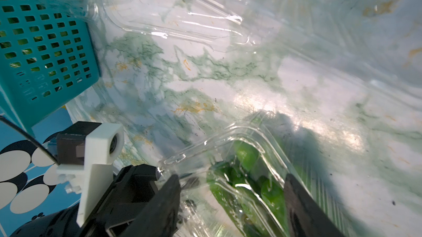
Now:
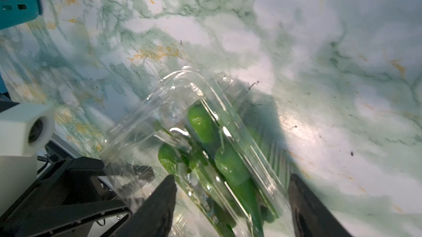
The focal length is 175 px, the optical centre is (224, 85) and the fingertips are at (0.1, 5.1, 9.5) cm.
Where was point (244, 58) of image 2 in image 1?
[273, 113]
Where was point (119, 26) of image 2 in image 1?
[162, 86]
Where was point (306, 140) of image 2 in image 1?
[343, 187]
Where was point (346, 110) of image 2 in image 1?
[381, 163]
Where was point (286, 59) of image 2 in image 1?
[313, 116]
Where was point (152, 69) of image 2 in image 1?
[192, 119]
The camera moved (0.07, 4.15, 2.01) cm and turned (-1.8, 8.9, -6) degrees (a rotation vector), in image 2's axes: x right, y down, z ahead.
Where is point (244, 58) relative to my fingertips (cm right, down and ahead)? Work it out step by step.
Match in image 1: (273, 113)
Lens distortion: small
Without the rotation = (273, 113) rotated by (1.8, -8.9, 6) degrees = (242, 110)
Parallax in y = 110 − 58 = 52 px
Pixels from centre = 110 − 85 = 25 px
Depth = (focal length × move down − pixels from centre × move ahead) / parallax = (175 × 4.15 − 25 × 2.01) / 52 = (726.25 − 50.25) / 52 = 676 / 52 = 13.0 cm
Right of the camera = (x − centre x) × depth / focal length = (244 − 224) × 13.0 / 175 = 1.5 cm
Down from the camera = (y − centre y) × depth / focal length = (58 − 85) × 13.0 / 175 = -2.0 cm
Offset = (right, down, depth) − fingertips = (1.5, -2.0, 13.0) − (0.1, 5.1, 9.5) = (1.4, -7.1, 3.5) cm
Would the fingertips close on that exact spot? no
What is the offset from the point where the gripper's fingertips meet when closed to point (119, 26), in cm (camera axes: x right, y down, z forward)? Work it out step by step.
Match in image 1: (162, 86)
Lens distortion: small, but non-square pixels can throw off triangulation
Estimated depth ≈ 17.7 cm
Right of the camera ≈ -10.8 cm
Down from the camera ≈ -5.6 cm
Offset = (right, down, depth) − fingertips = (-10.8, -5.6, 17.7) − (0.1, 5.1, 9.5) = (-10.9, -10.7, 8.2) cm
Would the fingertips close on that exact spot? no
